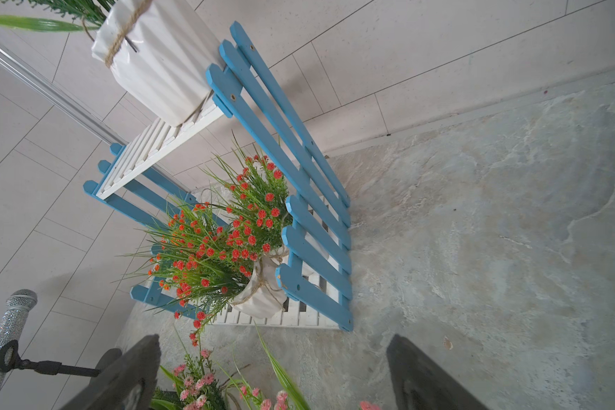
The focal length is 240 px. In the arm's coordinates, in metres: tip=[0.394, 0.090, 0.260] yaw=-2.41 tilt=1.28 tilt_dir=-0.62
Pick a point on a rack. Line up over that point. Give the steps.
Rack: at (275, 116)
Where the gripper would land: (415, 407)
Offset right in the picture: about -0.015 m
Offset up in the picture: about 0.223 m
Picture right, in the arm's axes = (cos(yaw), sin(yaw)) = (cos(-2.41), sin(-2.41)) = (-0.744, -0.668)
Picture up, in the arm's axes = (-sin(yaw), cos(yaw)) = (0.668, -0.744)
Move = offset right * picture right + offset up * picture up = -0.015 * (-0.744, -0.668) + 0.223 * (0.668, -0.744) = (0.160, -0.156) m
New position = tip + move = (0.394, 0.090) + (0.160, -0.156) = (0.554, -0.066) m
Length of the move = sqrt(0.160^2 + (-0.156)^2) = 0.223 m
Lined up before moving (within 0.02 m)? 0.223 >= 0.02, so no
